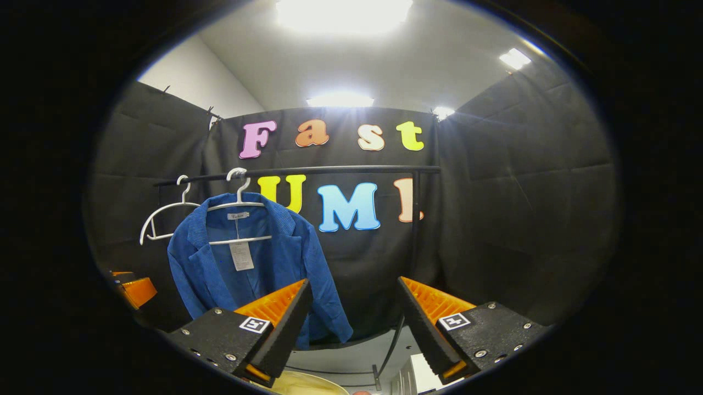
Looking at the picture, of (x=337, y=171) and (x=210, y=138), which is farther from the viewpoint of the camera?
(x=210, y=138)

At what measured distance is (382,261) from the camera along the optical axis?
3.319ft

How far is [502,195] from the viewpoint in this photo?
0.632 m

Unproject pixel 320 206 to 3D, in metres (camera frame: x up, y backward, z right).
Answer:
(-0.029, -1.040, -0.194)

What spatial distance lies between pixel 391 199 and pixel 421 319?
39.54 inches

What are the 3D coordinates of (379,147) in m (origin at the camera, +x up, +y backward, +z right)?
(0.407, -1.111, 0.176)

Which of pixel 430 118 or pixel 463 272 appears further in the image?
pixel 430 118

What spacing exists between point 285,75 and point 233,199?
9.313 feet

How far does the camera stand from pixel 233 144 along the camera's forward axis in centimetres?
108.3

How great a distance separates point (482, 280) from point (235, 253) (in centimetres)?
109.2

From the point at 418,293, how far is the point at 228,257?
0.430 metres

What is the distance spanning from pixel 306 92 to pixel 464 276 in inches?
137.90

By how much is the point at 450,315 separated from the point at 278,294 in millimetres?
126

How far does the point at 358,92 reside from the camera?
244.7 centimetres

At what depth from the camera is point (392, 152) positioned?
1.121 m

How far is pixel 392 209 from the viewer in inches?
41.58

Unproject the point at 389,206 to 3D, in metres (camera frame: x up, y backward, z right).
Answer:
(-0.030, -1.055, 0.225)

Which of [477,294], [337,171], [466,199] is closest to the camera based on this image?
[337,171]

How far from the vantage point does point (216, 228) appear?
33.0 cm

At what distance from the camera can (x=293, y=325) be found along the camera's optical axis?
0.280ft

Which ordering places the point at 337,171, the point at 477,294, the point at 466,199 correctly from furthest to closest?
the point at 466,199 → the point at 477,294 → the point at 337,171

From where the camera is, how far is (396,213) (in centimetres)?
105.8
